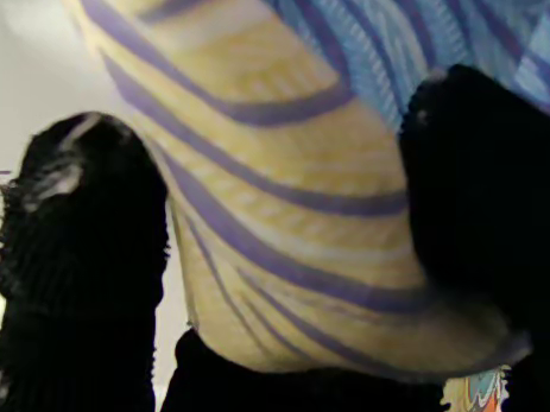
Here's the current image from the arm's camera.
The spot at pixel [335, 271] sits 8.9 centimeters from the camera.
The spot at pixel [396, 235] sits 8.8 centimeters from the camera.
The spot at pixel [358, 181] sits 8.6 centimeters from the camera.
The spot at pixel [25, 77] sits 62.8 centimeters from the camera.
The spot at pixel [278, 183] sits 8.6 centimeters from the camera.
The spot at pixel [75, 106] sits 67.8 centimeters from the camera.
